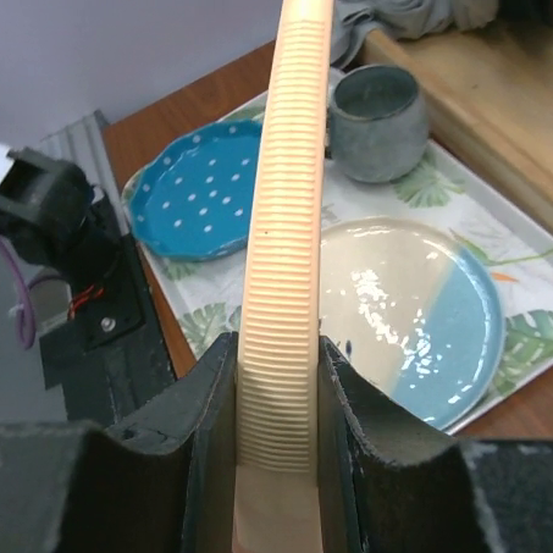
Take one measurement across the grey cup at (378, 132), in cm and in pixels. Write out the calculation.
Physical size ≈ 11.0 cm
Endpoints: (378, 65), (378, 183)
Size in pixels = 183 - 65 = 118 px
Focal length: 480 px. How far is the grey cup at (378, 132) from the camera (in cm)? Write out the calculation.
Depth = focal length × physical size / size in pixels = 480 × 11.0 / 118 = 44.7 cm
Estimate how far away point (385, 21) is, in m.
0.559
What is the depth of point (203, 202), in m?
0.531
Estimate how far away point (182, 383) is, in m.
0.102
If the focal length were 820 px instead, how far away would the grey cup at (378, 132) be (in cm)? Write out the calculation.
Depth = focal length × physical size / size in pixels = 820 × 11.0 / 118 = 76.4 cm
